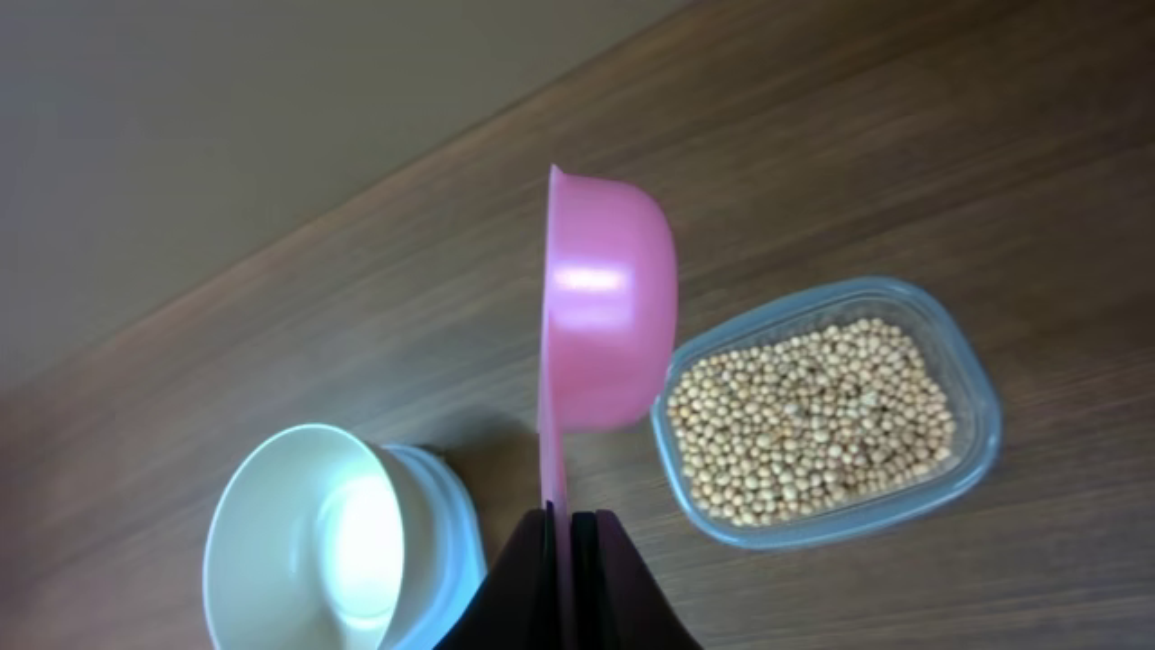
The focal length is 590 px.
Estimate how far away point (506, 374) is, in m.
0.46
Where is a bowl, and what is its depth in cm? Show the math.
Pixel: (888, 298)
Edges: (665, 468), (978, 364)
Apparent size = √((978 - 665)² + (468 - 364)²) = 330 px
Physical size ≈ 16.0 cm
Depth = focal length × physical size / apparent size = 590 × 16.0 / 330 = 28.6 cm
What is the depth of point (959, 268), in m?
0.35
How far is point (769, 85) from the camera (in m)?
0.43
